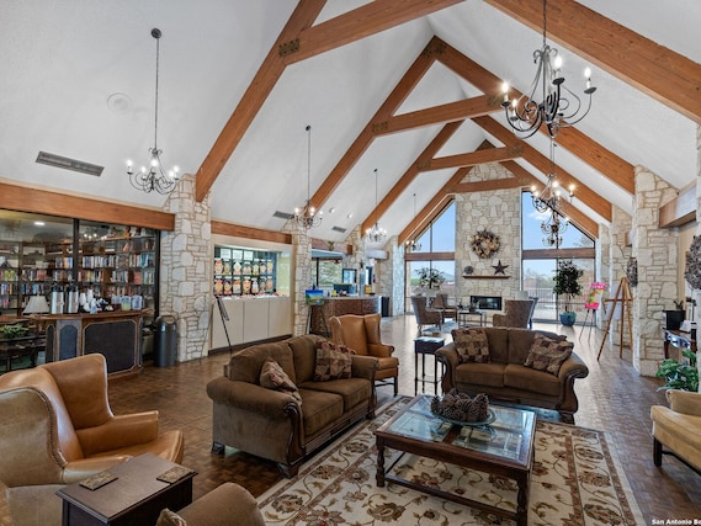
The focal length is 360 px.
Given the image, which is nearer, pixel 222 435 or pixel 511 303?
pixel 222 435

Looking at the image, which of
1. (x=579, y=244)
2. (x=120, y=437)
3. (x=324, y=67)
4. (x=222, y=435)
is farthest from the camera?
(x=579, y=244)

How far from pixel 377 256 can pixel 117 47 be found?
390 inches

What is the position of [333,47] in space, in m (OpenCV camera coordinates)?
(-0.24, -3.13, 5.25)

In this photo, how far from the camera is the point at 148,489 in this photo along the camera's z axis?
1569 mm

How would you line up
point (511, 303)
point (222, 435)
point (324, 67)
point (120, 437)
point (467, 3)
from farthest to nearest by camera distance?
point (511, 303)
point (324, 67)
point (467, 3)
point (222, 435)
point (120, 437)

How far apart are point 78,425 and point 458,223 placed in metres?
12.8

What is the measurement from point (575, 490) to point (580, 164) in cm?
648

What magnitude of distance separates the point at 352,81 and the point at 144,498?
731cm

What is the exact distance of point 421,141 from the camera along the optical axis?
10.2 meters

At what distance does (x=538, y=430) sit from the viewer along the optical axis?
3.77 metres

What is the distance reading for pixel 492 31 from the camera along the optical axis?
5.08 meters

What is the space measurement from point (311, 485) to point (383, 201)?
9595mm

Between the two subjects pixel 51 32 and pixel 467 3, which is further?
pixel 467 3

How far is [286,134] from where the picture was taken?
7191 mm

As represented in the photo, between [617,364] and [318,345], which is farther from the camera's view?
[617,364]

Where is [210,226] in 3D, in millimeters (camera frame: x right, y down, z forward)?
(-2783, -740, 7304)

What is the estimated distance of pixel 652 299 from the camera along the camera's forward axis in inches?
232

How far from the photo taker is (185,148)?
20.6 feet

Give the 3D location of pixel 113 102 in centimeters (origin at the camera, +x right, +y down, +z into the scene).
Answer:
(-320, -217, 502)

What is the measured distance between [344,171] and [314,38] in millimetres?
3741

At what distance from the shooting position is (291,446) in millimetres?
2887

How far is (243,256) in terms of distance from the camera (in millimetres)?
8916
